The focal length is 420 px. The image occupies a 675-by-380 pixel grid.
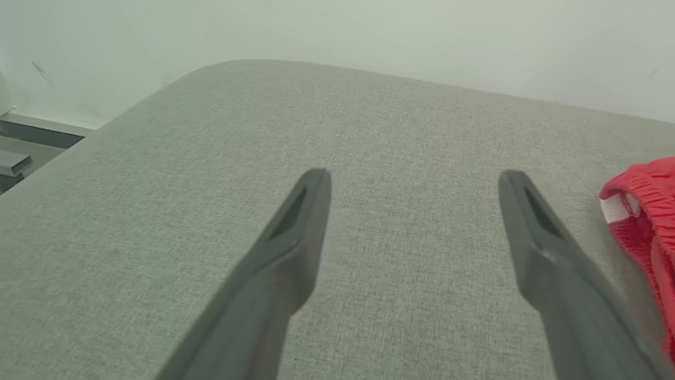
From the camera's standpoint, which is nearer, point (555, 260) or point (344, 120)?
point (555, 260)

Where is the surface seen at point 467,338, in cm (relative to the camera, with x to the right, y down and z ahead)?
(6.5, 7.4, 20.5)

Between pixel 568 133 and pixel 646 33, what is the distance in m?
0.321

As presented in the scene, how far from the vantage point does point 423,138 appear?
340 millimetres

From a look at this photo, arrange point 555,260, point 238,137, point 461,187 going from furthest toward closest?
point 238,137 → point 461,187 → point 555,260

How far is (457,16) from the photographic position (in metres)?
0.581

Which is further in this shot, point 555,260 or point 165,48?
point 165,48

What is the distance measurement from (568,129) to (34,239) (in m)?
0.408

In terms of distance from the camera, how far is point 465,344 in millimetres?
202

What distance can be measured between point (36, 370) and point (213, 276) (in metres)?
0.083

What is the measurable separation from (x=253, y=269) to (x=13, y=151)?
100.4 centimetres

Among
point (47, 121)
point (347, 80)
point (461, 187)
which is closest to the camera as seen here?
point (461, 187)

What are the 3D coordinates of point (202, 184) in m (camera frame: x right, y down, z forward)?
(-0.091, -0.004, 0.305)

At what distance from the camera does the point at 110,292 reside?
9.37 inches

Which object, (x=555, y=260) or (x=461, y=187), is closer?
(x=555, y=260)

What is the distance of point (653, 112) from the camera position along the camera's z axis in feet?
1.861

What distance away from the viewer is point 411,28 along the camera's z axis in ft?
1.998

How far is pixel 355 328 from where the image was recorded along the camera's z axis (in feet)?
0.700

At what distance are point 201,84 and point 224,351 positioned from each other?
1.405ft

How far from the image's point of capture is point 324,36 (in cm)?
65.6

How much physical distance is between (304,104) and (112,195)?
0.173 meters

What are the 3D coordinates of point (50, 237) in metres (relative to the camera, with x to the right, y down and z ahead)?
(-0.169, 0.028, 0.274)

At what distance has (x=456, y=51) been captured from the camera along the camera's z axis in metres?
0.608
